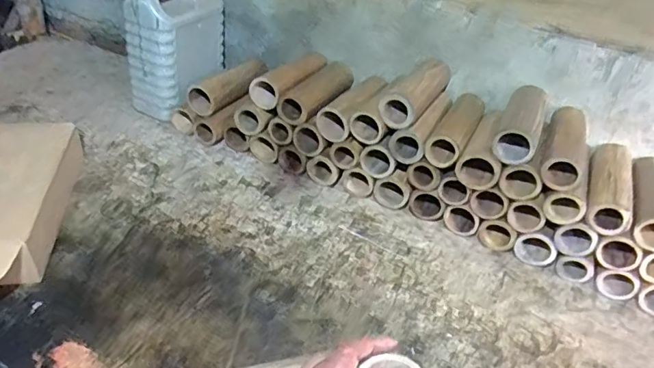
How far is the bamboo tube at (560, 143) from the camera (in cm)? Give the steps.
Endpoints: (573, 107), (558, 191)
Physical size ≈ 12.4 cm
Size in pixels = sqrt((573 - 558)^2 + (191 - 107)^2) = 85 px
Focal length ≈ 510 px
Depth = focal length * physical size / size in pixels = 510 * 12.4 / 85 = 74.4 cm
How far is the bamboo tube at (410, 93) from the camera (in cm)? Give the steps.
Endpoints: (442, 61), (385, 124)
Physical size ≈ 13.4 cm
Size in pixels = sqrt((442 - 385)^2 + (124 - 61)^2) = 85 px
Depth = focal length * physical size / size in pixels = 510 * 13.4 / 85 = 80.4 cm
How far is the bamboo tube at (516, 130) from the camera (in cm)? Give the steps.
Endpoints: (535, 85), (507, 164)
Physical size ≈ 12.2 cm
Size in pixels = sqrt((535 - 507)^2 + (164 - 85)^2) = 84 px
Depth = focal length * physical size / size in pixels = 510 * 12.2 / 84 = 74.1 cm
